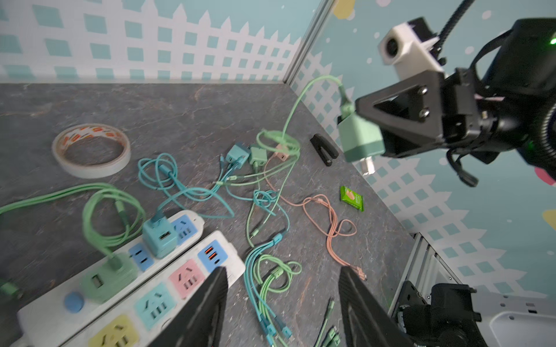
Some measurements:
the seated teal plug seen at (159,237) lateral position vs fingertips: 15 cm left
the loose teal plug seen at (237,153) sideways distance from gripper: 10 cm left
the loose mint plug seen at (259,156) lateral displacement from the fingertips: 5 cm left
tool tip to the seated mint plug seen at (111,270) along axis: 7 cm
the seated mint plug seen at (111,270) left/right from fingers: 18 cm left
remaining TCP advance to the seated teal plug seen at (159,237): 11 cm
